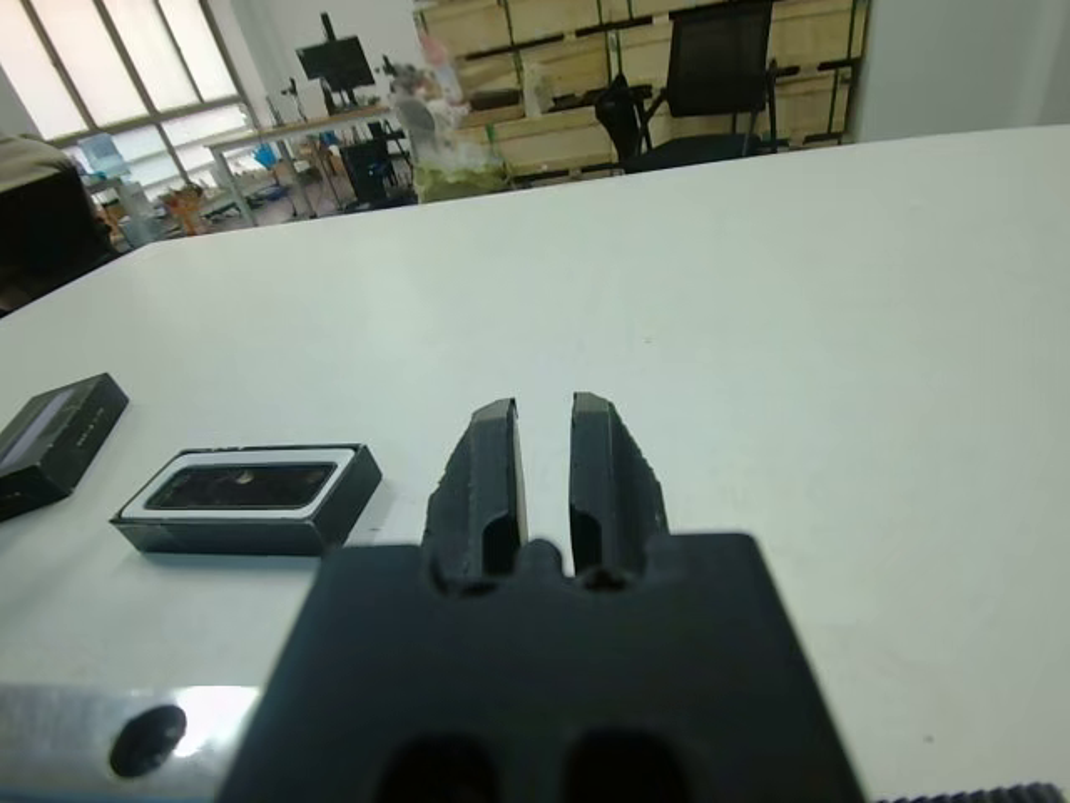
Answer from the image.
Query: please estimate depth for the box at x=258, y=501
Measure in millimeters. Roughly is fine. Use a full sentence.
Result: The range from the camera to the box at x=258, y=501 is 211 mm.
Query: real length of the box at x=258, y=501? Measure in millimeters. Roughly is fine. Use a full sentence.
Result: From one end to the other, the box at x=258, y=501 is roughly 111 mm.
